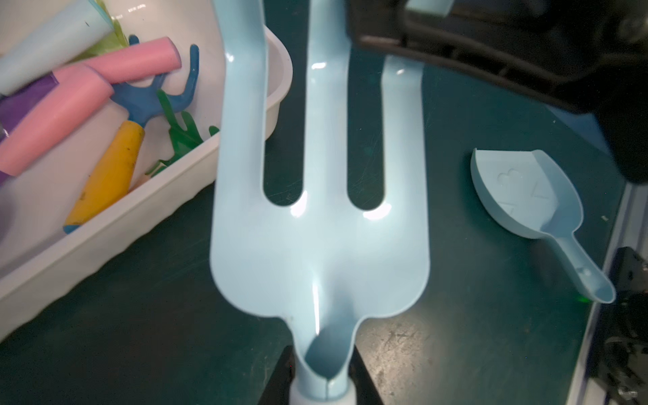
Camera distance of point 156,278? 19.0 centimeters
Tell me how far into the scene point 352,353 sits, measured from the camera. 8.2 centimeters
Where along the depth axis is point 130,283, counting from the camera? 18.5 centimeters
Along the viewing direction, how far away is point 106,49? 21.9 centimeters
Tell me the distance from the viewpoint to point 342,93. 9.2 centimeters
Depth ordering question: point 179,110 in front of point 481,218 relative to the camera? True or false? true
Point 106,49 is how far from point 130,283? 21.1 centimeters
